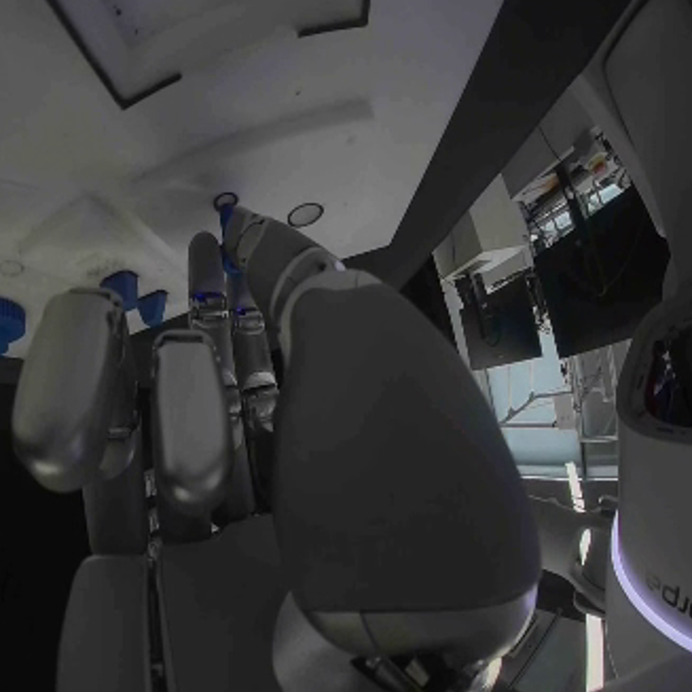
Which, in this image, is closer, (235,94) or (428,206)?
(235,94)

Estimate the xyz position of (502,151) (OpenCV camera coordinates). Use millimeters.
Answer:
(121, -115, 180)

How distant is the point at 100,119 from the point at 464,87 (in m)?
0.156

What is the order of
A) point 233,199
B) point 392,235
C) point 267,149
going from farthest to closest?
point 392,235, point 233,199, point 267,149

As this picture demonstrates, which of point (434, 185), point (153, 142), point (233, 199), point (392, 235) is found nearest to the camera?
point (153, 142)

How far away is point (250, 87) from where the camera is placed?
0.080m

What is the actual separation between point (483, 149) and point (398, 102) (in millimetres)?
96

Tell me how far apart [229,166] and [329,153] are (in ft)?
0.150

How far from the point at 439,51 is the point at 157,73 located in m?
0.104

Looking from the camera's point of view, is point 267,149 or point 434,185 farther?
point 434,185

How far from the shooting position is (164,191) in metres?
0.100

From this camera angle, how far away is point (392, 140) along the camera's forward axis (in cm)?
13.5

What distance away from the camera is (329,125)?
4.13 inches

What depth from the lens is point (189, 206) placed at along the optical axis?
0.378ft

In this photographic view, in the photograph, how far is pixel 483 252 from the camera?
137.0 cm

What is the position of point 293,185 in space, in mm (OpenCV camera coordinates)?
(-25, -65, 132)

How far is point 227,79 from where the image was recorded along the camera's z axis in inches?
2.87

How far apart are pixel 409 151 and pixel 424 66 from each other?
0.173ft

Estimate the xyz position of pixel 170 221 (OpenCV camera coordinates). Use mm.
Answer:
(-86, -51, 118)

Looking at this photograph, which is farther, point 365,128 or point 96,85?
point 365,128

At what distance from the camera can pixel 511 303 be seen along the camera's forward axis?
1490 millimetres

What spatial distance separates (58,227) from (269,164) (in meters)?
0.103

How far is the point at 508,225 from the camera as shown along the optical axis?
144.8 centimetres
